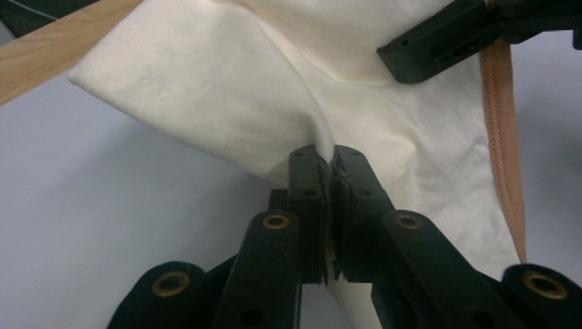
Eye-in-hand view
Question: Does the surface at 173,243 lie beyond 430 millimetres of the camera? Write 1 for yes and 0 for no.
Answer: 0

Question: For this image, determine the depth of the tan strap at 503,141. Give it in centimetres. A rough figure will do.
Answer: 13

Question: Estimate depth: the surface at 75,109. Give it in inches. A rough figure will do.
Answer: 10

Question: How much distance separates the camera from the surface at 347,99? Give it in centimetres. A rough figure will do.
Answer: 12

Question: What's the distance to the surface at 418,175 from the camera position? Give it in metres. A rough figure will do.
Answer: 0.12

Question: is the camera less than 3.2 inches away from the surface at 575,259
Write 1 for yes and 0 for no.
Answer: 0

